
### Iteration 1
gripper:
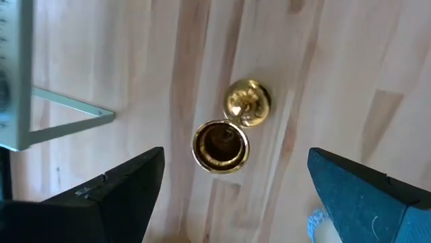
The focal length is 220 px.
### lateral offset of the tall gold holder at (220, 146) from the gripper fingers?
Best guess: 0.3 in to the left.


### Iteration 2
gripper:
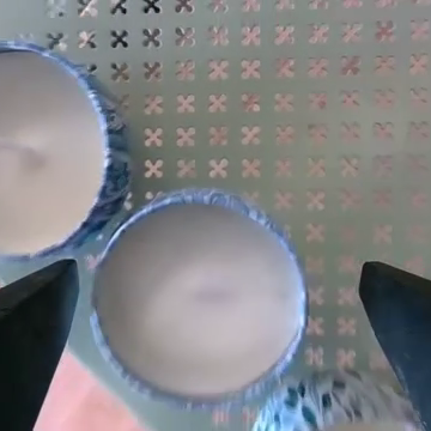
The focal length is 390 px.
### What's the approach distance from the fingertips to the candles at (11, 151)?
Around 0.4 in to go.

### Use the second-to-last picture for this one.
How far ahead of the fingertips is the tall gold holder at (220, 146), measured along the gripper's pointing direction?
Roughly 0.9 in ahead of the tips.

